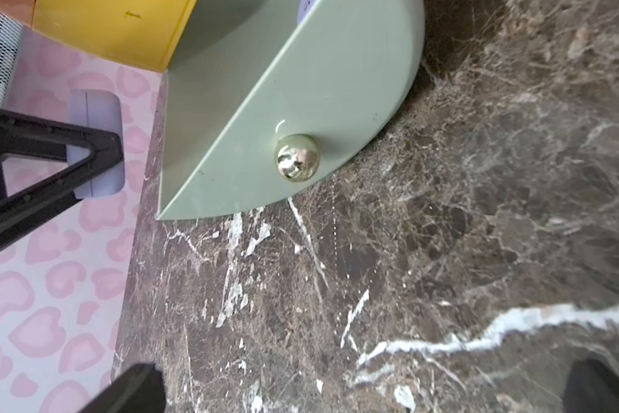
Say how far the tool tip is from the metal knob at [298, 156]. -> 12.1 cm
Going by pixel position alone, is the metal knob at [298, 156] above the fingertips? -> yes
